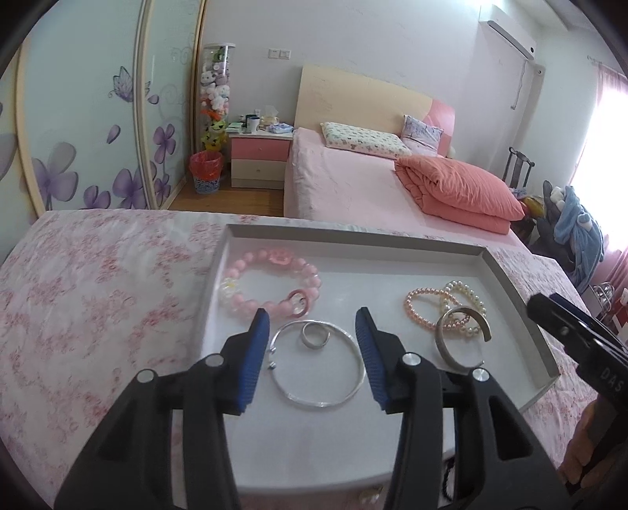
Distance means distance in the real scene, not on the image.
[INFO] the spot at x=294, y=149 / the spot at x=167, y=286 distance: 1.5 m
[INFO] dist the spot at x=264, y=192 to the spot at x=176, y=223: 1.6 m
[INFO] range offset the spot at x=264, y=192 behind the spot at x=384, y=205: 0.8 m
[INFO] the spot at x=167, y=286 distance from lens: 0.2 m
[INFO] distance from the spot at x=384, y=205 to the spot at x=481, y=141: 2.1 m
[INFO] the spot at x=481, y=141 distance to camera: 2.0 m
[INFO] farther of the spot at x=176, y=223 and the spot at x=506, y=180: the spot at x=506, y=180
